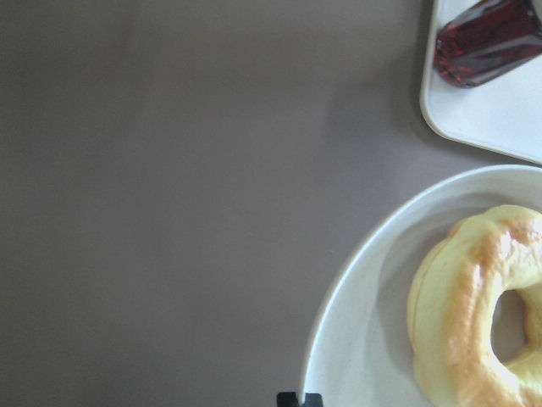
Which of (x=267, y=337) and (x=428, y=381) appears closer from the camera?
(x=428, y=381)

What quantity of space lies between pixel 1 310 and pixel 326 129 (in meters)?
0.269

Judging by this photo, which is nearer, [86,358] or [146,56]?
[86,358]

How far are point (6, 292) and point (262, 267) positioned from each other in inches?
6.81

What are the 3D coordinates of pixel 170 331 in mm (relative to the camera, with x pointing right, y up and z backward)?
(-72, -90, -283)

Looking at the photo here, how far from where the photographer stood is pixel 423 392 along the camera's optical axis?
0.181m

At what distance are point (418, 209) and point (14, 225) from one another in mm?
250

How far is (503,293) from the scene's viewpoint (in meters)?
0.194

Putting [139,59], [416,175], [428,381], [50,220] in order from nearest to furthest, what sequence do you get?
[428,381]
[50,220]
[139,59]
[416,175]

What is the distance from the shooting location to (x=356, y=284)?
0.176 metres

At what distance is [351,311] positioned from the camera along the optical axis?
17.5 cm

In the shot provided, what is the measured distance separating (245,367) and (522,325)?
18.8cm

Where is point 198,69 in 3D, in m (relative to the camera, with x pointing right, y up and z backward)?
(-0.056, 0.105, -0.303)

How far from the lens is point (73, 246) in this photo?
0.880ft

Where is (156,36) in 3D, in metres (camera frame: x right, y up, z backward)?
(-0.086, 0.127, -0.295)

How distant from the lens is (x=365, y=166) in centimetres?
34.0

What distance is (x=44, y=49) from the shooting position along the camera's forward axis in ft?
0.892

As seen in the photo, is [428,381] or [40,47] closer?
[428,381]

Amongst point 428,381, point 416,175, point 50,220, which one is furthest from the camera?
point 416,175

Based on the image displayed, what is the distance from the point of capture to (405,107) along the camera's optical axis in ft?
1.168

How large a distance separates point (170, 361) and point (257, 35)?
26.0cm

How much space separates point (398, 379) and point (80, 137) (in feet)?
0.814

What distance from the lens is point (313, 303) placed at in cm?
31.6
